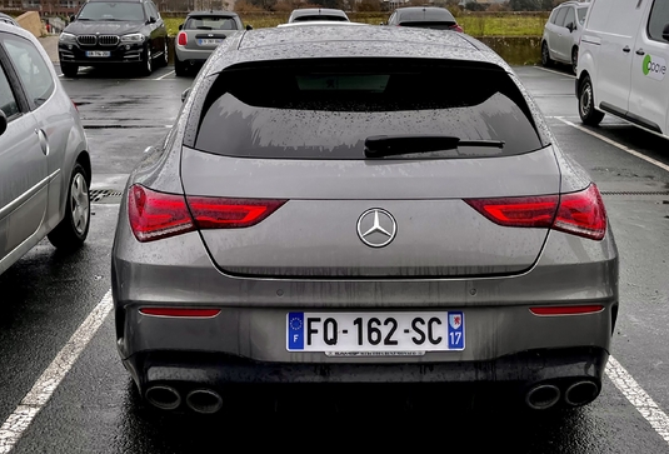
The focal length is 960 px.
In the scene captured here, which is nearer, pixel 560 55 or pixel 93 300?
pixel 93 300

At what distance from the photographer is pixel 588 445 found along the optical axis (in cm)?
363

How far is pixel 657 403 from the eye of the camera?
13.3 ft

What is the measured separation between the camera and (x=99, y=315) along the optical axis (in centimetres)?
531

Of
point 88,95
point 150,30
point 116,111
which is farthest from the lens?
point 150,30

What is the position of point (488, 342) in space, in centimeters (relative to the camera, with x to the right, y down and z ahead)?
(50, 37, 308)

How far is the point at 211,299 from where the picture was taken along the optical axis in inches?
121

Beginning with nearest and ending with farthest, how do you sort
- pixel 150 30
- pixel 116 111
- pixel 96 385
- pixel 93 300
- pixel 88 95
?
pixel 96 385, pixel 93 300, pixel 116 111, pixel 88 95, pixel 150 30

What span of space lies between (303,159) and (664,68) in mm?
8393

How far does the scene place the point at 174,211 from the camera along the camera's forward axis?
3.17m

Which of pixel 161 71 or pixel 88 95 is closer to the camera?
pixel 88 95

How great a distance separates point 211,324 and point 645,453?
172 centimetres

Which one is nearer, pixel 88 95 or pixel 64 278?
pixel 64 278

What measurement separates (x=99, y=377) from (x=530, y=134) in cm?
227

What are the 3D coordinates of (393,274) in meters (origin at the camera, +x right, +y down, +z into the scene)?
(0.19, 0.15, 3.04)

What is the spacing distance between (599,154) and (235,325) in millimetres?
9102

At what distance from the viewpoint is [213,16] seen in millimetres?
24675

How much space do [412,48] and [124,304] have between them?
4.85 ft

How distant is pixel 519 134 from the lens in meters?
3.38

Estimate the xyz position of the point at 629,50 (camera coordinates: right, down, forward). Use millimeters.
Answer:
(3587, -2143, 11583)

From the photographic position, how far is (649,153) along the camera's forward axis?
11.5m

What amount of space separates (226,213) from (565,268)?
1126 millimetres

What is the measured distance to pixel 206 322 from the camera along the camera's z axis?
309 centimetres
